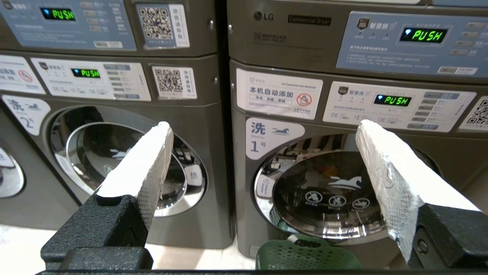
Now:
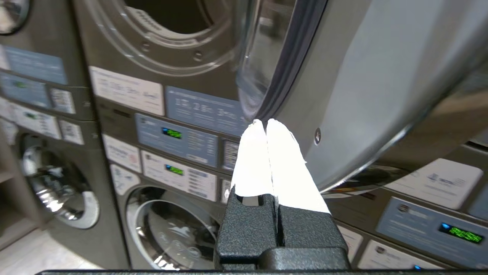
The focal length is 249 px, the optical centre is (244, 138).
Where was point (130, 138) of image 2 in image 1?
[4, 43]
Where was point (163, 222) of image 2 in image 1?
[103, 152]
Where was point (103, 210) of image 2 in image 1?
[26, 164]
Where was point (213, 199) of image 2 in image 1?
[148, 98]
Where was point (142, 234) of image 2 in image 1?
[84, 175]
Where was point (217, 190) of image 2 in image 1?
[148, 84]
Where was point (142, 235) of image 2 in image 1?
[85, 175]
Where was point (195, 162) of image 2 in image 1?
[108, 52]
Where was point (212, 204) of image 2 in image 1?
[148, 105]
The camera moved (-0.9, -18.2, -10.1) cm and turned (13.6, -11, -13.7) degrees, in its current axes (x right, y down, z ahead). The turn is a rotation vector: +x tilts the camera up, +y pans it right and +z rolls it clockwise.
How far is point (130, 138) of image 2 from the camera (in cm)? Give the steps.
Same point in image 1: (4, 43)
Lens distortion: small
With the camera's turn undone = (4, 43) rotated by (-13.6, 11, 13.7) degrees = (111, 76)
Disparity in y = 76 - 138 = -62 px
Pixels from centre = 76 - 138 = -62 px
Depth = (focal length * move down - pixels from centre * move ahead) / disparity = (249 * (-18.2) - (-62) * (-10.1)) / (-62) = (-4531.8 - 626.2) / (-62) = -5158 / (-62) = 83.2 cm
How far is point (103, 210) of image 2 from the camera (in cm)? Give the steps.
Same point in image 1: (26, 164)
Lens distortion: small
With the camera's turn undone = (26, 164) rotated by (-13.6, 11, 13.7) degrees = (88, 175)
Disparity in y = 175 - 210 = -35 px
Pixels from centre = 175 - 138 = 37 px
Depth = (focal length * move down - pixels from centre * move ahead) / disparity = (249 * (-18.2) - 37 * (-10.1)) / (-35) = (-4531.8 - (-373.7)) / (-35) = -4158.1 / (-35) = 118.8 cm
